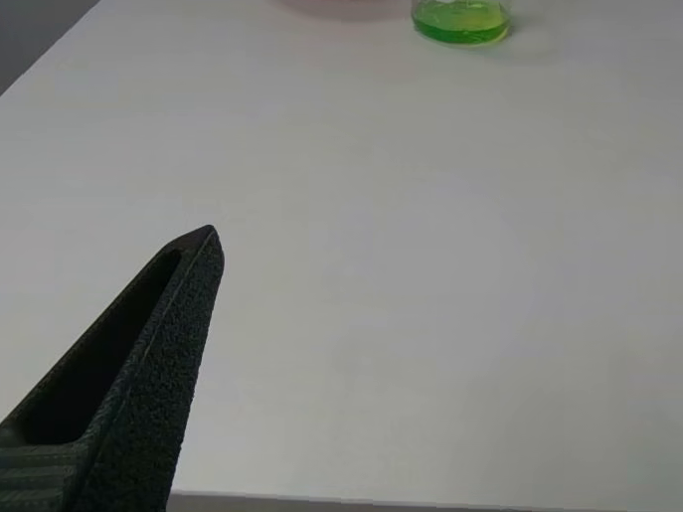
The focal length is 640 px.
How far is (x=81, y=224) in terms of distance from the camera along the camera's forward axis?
33.4cm

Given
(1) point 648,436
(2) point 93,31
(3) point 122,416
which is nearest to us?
(3) point 122,416

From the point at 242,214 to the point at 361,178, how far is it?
0.066 metres

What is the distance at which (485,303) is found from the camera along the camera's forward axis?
279 millimetres

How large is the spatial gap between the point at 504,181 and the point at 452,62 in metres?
0.134

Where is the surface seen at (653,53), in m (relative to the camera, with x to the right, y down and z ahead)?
(0.224, -0.146, 0.435)

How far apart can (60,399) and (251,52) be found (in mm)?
404

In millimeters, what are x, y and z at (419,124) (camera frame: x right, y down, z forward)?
(48, -79, 384)

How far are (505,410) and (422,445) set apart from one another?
36 millimetres

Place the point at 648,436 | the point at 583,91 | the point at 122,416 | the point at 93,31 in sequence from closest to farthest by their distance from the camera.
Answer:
the point at 122,416 < the point at 648,436 < the point at 583,91 < the point at 93,31

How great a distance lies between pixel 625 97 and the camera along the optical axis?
1.298 ft

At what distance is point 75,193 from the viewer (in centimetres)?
35.3

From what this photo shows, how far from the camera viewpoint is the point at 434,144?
0.368 meters

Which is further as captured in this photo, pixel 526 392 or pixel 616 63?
pixel 616 63

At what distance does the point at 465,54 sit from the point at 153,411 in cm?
40.5

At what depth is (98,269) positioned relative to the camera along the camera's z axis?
0.310 m

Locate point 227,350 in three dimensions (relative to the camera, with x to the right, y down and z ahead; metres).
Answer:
(-0.045, 0.039, 0.270)

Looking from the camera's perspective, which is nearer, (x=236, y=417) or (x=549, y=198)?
(x=236, y=417)

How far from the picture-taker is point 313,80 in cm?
42.5

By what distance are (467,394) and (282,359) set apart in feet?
0.249

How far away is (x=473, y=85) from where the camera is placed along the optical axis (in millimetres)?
414

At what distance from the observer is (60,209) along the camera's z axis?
0.344 metres
